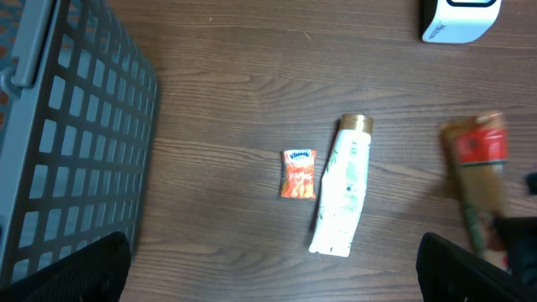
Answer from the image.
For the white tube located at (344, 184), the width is 6.3 centimetres.
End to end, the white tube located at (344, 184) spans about 20.7 centimetres.
